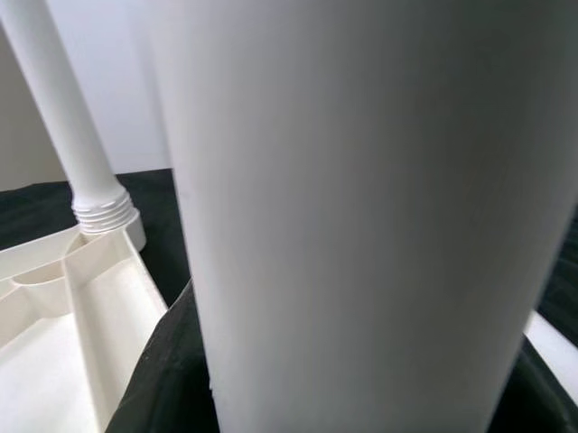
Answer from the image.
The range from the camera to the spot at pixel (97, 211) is 39.3 centimeters.
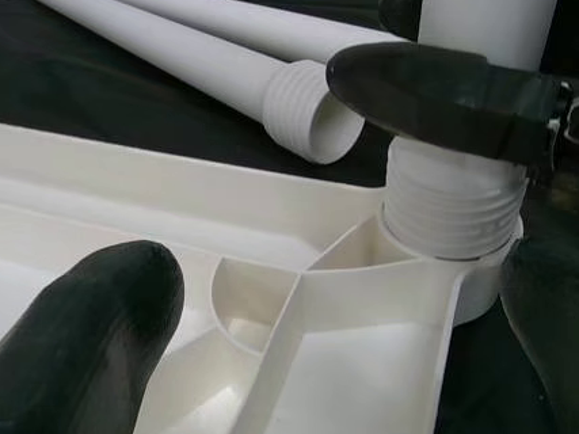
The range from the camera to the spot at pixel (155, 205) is 28.9 centimeters.
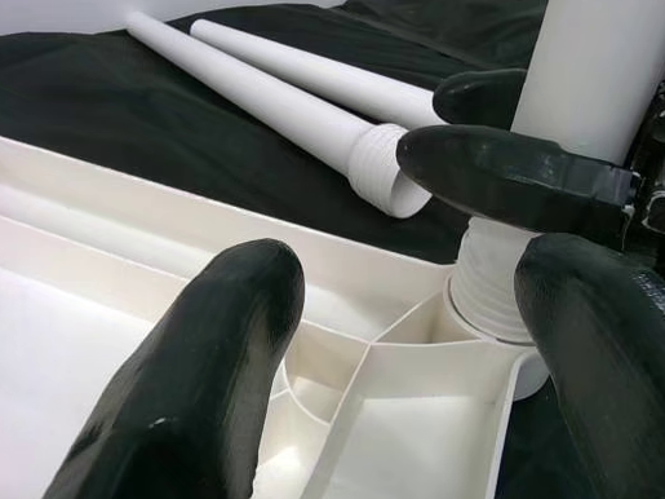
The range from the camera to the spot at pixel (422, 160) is 15.3 centimeters.
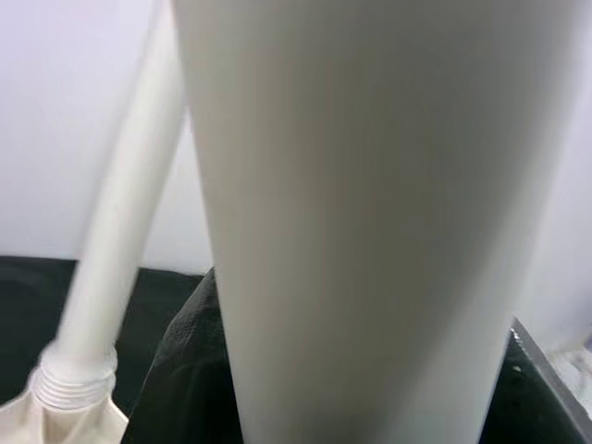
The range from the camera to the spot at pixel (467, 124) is 4.4 centimeters.
